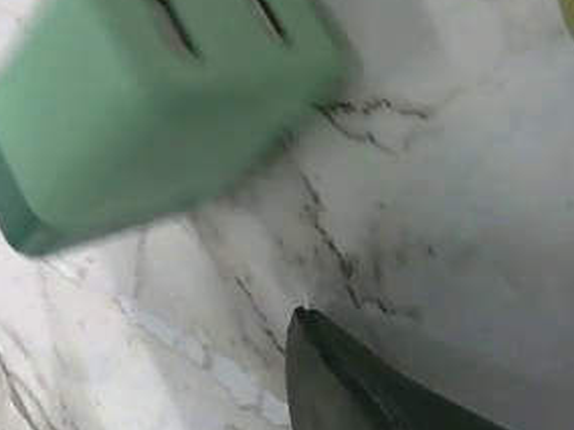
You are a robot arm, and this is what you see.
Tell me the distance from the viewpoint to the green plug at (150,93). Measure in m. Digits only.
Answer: 0.109
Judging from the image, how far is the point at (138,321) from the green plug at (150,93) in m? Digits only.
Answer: 0.089
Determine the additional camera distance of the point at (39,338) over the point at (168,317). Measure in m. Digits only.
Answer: 0.034
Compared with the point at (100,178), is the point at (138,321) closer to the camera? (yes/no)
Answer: no
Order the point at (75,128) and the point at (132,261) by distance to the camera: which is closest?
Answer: point at (75,128)
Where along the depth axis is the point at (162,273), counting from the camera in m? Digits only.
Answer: 0.178
